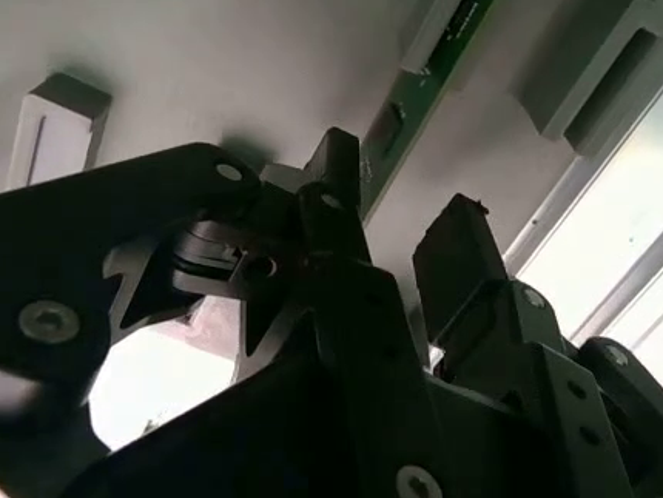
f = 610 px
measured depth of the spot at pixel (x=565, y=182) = 176 mm
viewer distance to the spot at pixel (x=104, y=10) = 150 mm
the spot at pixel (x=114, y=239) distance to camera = 87 mm
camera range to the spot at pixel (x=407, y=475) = 67 mm
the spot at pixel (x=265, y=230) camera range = 109 mm
